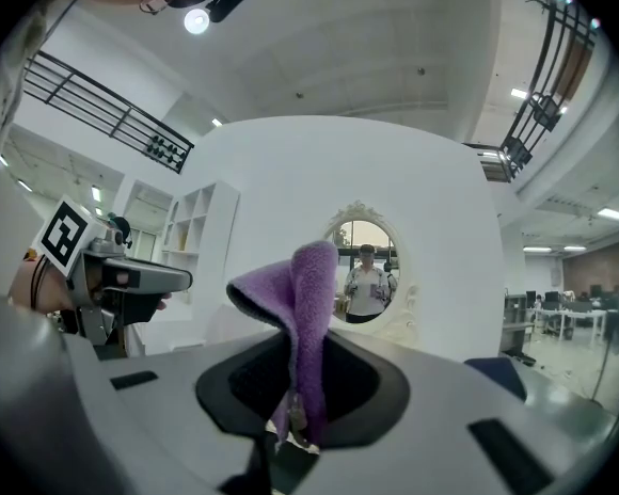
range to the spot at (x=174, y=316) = 0.900 m
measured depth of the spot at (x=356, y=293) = 0.802 m
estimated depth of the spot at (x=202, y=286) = 1.071 m
